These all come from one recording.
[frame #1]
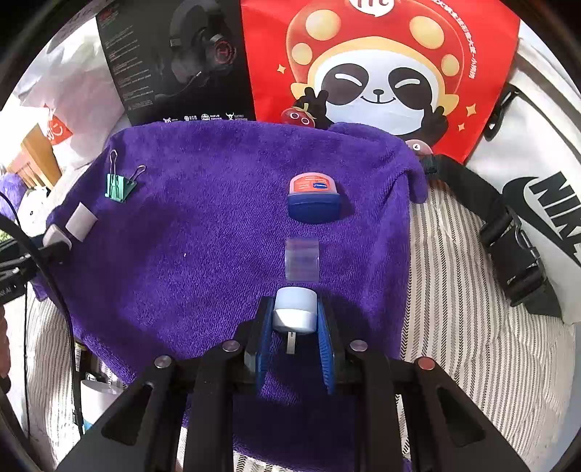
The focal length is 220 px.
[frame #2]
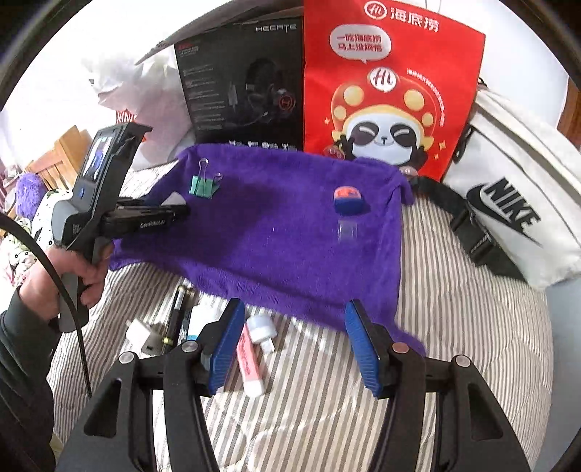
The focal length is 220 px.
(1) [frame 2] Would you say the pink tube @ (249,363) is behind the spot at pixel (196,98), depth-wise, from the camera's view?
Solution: nope
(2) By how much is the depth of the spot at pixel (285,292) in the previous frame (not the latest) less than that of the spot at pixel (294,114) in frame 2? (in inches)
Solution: 7.1 in
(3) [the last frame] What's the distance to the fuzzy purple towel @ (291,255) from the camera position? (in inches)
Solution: roughly 9.4 in
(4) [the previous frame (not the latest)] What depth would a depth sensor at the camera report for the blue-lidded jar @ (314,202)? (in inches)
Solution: roughly 5.7 in
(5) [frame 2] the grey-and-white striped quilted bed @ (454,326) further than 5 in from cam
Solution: yep
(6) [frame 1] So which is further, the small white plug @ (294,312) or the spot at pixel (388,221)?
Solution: the spot at pixel (388,221)
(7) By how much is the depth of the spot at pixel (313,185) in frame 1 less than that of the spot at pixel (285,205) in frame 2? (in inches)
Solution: 5.3 in
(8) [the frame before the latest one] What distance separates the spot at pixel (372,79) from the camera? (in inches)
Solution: roughly 5.2 in
